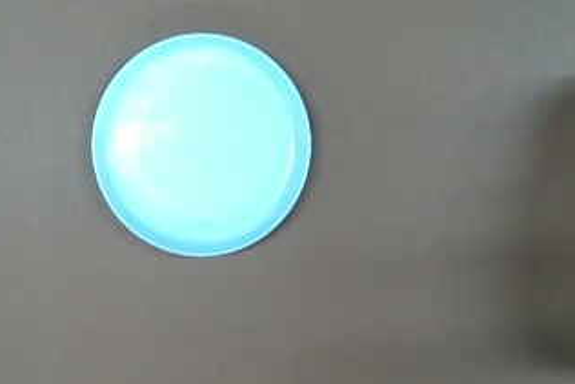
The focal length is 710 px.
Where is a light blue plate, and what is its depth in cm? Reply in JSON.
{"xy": [202, 121], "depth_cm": 60.3}
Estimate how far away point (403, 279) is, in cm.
62.3
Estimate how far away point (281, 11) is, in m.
0.594
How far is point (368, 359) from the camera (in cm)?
63.4
